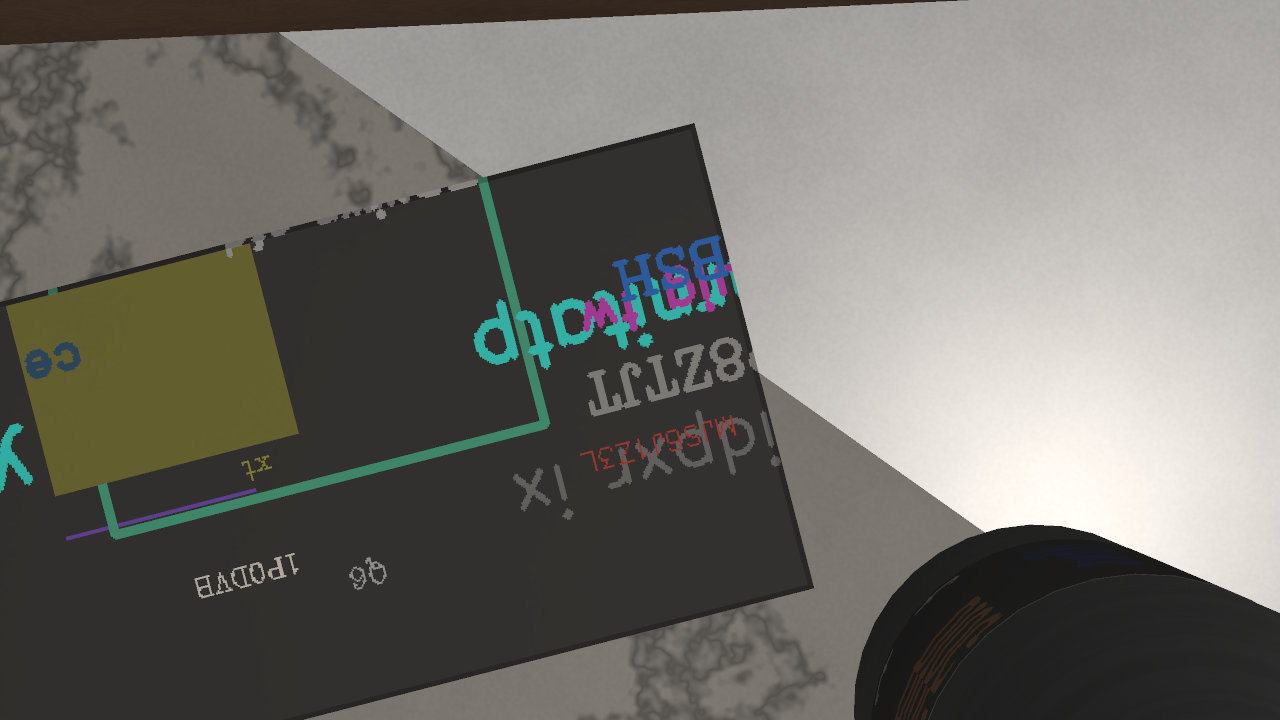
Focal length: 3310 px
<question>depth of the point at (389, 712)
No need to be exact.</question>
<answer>0.54 m</answer>
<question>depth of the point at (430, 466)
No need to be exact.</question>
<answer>0.47 m</answer>
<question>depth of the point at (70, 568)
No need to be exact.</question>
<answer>0.47 m</answer>
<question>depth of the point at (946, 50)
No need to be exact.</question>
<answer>0.54 m</answer>
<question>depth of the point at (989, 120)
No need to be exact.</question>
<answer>0.54 m</answer>
